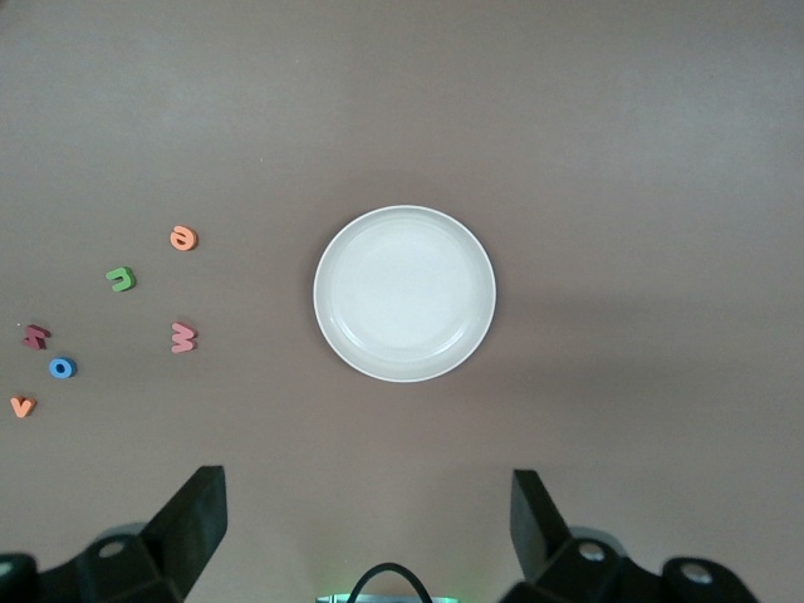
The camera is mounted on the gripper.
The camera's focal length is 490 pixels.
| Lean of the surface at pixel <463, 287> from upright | 73° |
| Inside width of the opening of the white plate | 18.7 cm |
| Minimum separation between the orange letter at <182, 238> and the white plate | 13.6 cm |
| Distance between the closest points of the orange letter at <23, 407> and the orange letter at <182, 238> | 26.5 cm |
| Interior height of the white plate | 1.8 cm |
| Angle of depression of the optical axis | 76° |
